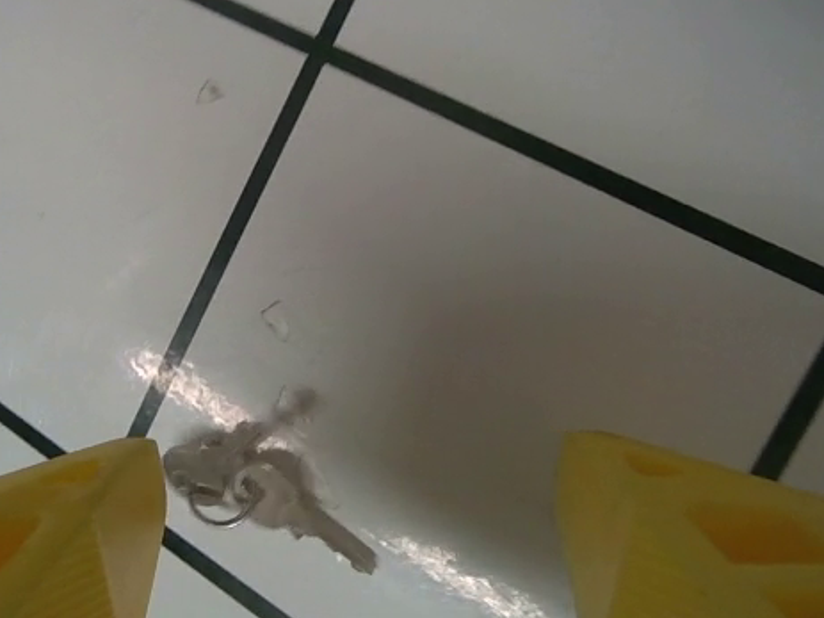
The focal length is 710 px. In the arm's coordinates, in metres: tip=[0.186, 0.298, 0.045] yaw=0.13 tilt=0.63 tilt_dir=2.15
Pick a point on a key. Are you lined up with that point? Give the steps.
Key: at (282, 503)
Spot straight below the gripper: (416, 421)
Error right in the picture: about -0.026 m
Error up in the picture: about -0.017 m
Picture right, in the arm's axes = (cos(yaw), sin(yaw)) = (cos(0.13), sin(0.13)) = (0.992, 0.130)
Picture up, in the arm's axes = (-sin(yaw), cos(yaw)) = (-0.130, 0.992)
Move = error right * picture right + error up * picture up = -0.026 * (0.992, 0.130) + (-0.017) * (-0.130, 0.992) = (-0.024, -0.020) m
Target = tip + move = (0.186, 0.298) + (-0.024, -0.020) = (0.162, 0.278) m
Length of the move = sqrt((-0.024)^2 + (-0.020)^2) = 0.031 m
Lined up (within 0.02 m)? 0.031 >= 0.02, so no
